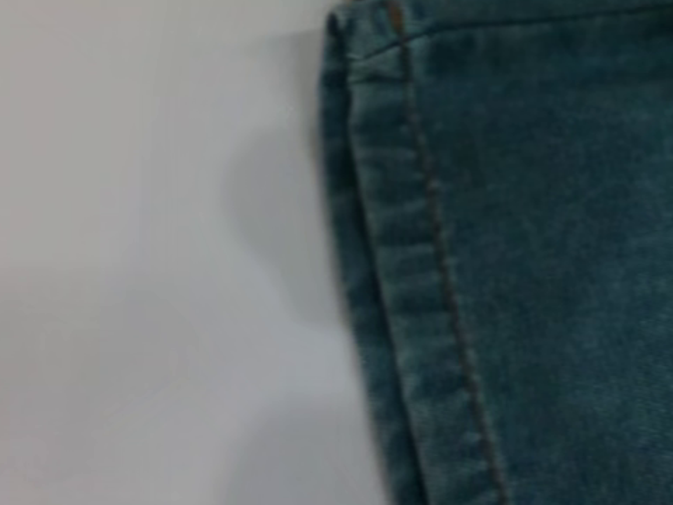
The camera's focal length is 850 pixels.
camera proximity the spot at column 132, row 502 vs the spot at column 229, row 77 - the spot at column 132, row 502
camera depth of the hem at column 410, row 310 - 21.5 cm
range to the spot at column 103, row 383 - 21.0 cm
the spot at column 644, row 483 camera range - 19.7 cm
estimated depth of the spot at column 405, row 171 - 22.3 cm
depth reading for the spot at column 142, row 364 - 21.2 cm
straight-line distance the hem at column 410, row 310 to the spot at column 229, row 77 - 8.3 cm
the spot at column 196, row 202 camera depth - 22.6 cm
